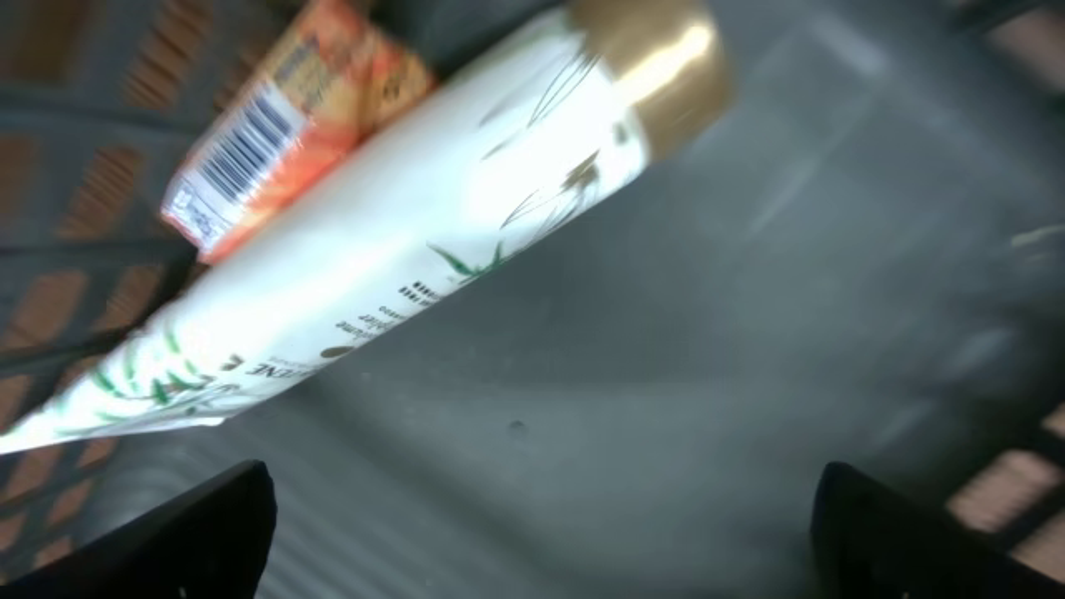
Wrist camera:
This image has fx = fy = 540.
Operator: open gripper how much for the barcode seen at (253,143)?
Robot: Close to 1.3 cm.
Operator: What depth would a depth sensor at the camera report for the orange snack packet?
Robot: Somewhere near 13.2 cm.
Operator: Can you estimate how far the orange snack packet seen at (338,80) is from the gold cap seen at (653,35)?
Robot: The distance is about 7.6 cm.
